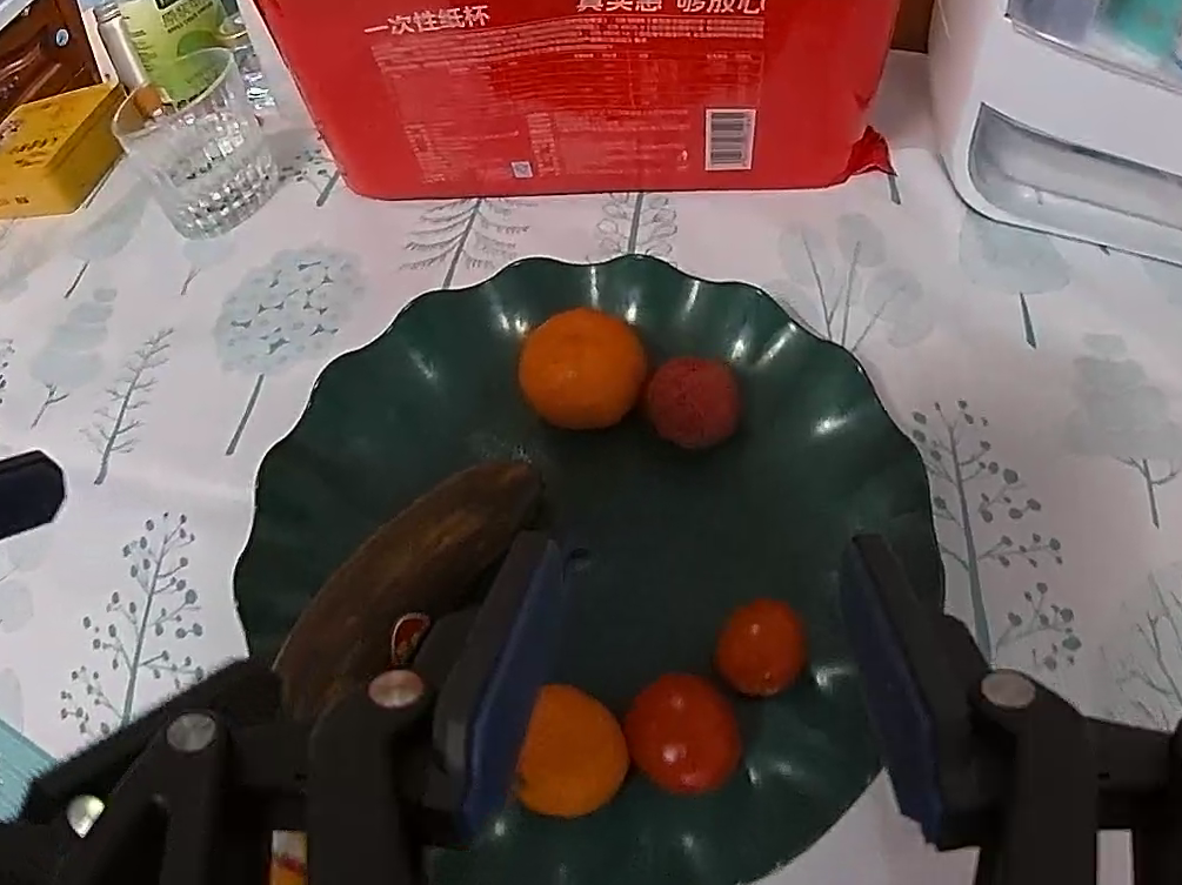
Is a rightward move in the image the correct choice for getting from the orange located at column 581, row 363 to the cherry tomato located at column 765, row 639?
Yes.

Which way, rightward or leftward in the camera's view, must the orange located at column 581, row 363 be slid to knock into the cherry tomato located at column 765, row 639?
Rightward.

